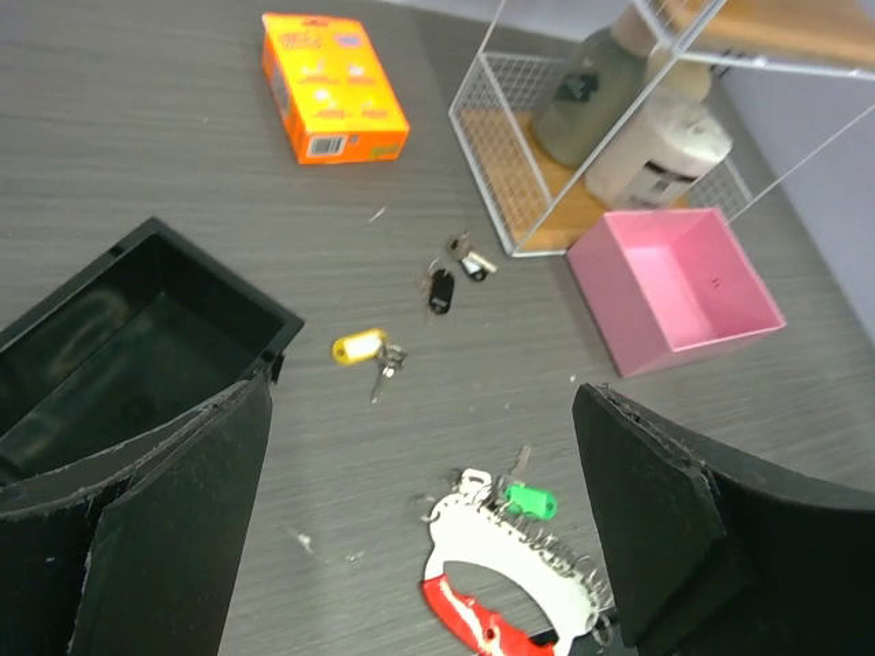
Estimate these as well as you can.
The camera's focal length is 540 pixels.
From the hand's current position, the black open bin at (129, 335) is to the left.
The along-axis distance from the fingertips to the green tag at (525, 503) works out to 8 cm.
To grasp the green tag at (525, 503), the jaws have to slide right.
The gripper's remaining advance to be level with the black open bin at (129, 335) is 16 cm.
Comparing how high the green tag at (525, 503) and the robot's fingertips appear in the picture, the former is lower.
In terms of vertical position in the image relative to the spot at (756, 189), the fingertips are further down.
